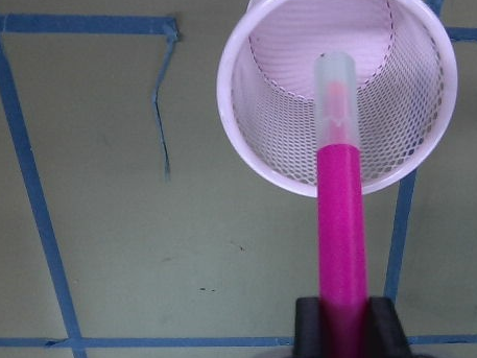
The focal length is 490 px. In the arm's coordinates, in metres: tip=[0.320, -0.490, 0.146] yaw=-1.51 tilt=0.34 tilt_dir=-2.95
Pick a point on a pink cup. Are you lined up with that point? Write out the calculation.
Pink cup: at (416, 111)
Spot straight below the gripper: (343, 328)
Error right in the picture ≈ 0.041 m
Error up in the picture ≈ 0.046 m
Picture right, in the arm's axes = (cos(yaw), sin(yaw)) = (cos(-1.51), sin(-1.51)) = (0.061, -0.998)
Picture up, in the arm's axes = (-sin(yaw), cos(yaw)) = (0.998, 0.061)
Move = error right * picture right + error up * picture up = 0.041 * (0.061, -0.998) + 0.046 * (0.998, 0.061) = (0.048, -0.038) m
Goal = tip + move = (0.320, -0.490) + (0.048, -0.038) = (0.368, -0.528) m
Distance to move = sqrt(0.048^2 + (-0.038)^2) = 0.061 m
Lined up (within 0.02 m)? 0.061 >= 0.02, so no
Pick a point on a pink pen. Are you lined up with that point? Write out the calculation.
Pink pen: at (340, 206)
Spot straight below the gripper: (343, 328)
Error right in the picture ≈ 0.000 m
Error up in the picture ≈ 0.037 m
Picture right, in the arm's axes = (cos(yaw), sin(yaw)) = (cos(-1.51), sin(-1.51)) = (0.061, -0.998)
Picture up, in the arm's axes = (-sin(yaw), cos(yaw)) = (0.998, 0.061)
Move = error right * picture right + error up * picture up = 0.000 * (0.061, -0.998) + 0.037 * (0.998, 0.061) = (0.037, 0.002) m
Goal = tip + move = (0.320, -0.490) + (0.037, 0.002) = (0.357, -0.488) m
Distance to move = sqrt(0.037^2 + 0.002^2) = 0.037 m
Lined up (within 0.02 m)? 0.037 >= 0.02, so no
